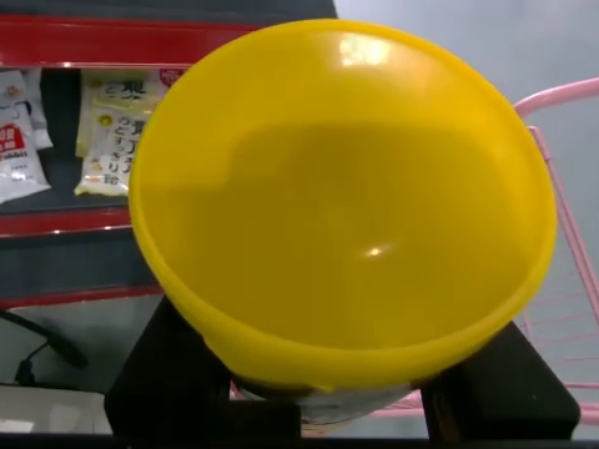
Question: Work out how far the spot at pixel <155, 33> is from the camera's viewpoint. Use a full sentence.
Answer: Measured from the camera, the spot at pixel <155, 33> is 13.9 inches away.

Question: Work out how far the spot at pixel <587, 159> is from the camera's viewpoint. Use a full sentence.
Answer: Measured from the camera, the spot at pixel <587, 159> is 67.1 inches away.

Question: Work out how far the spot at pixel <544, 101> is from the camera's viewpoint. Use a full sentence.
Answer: Measured from the camera, the spot at pixel <544, 101> is 22.1 inches away.

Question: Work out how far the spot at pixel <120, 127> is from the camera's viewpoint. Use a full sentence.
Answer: Measured from the camera, the spot at pixel <120, 127> is 28.1 inches away.

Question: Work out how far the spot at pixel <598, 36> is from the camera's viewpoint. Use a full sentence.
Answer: Measured from the camera, the spot at pixel <598, 36> is 77.5 inches away.

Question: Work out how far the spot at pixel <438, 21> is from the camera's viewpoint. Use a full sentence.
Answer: Measured from the camera, the spot at pixel <438, 21> is 70.4 inches away.

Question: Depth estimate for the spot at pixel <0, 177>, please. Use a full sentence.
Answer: The distance between the camera and the spot at pixel <0, 177> comes out to 25.4 inches.

